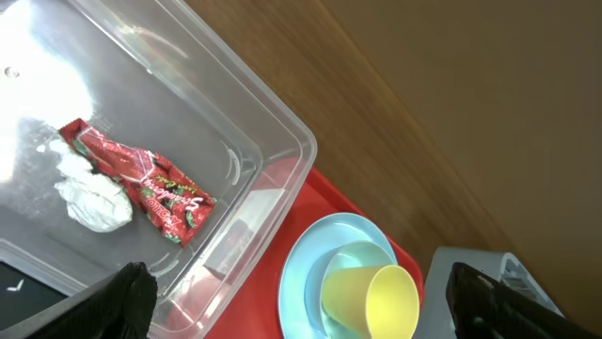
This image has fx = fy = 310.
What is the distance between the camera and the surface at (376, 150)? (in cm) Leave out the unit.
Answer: 46.4
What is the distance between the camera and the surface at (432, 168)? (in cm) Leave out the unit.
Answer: 53.6
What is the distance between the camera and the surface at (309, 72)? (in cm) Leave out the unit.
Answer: 41.9
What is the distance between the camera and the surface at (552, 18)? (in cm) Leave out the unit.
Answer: 34.4
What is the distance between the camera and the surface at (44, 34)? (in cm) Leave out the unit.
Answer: 25.6
